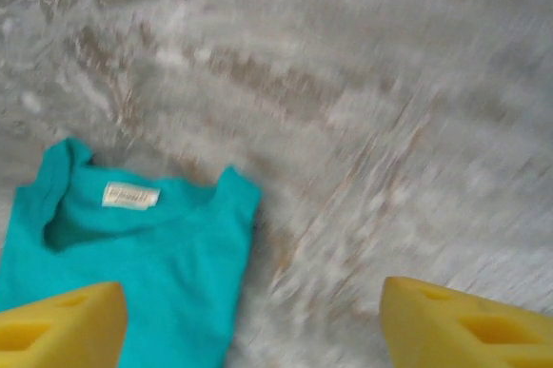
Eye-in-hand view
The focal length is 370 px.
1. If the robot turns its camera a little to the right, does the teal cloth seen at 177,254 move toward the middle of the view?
no
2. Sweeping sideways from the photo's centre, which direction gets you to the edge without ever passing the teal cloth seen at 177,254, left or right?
right
